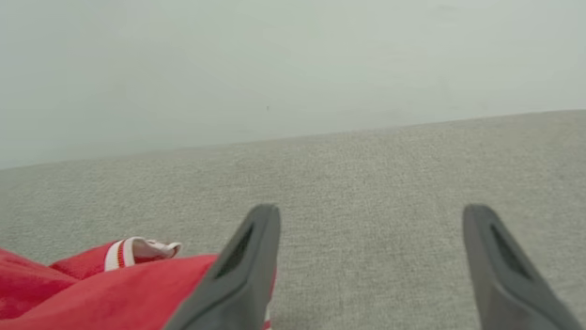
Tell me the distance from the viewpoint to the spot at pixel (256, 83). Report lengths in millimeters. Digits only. 596
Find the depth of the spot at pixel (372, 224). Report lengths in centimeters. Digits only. 28.1
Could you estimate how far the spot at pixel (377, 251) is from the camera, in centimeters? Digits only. 25.8
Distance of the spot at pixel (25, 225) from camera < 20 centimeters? No.
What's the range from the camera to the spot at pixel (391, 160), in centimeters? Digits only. 35.7
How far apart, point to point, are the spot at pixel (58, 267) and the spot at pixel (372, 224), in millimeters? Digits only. 168
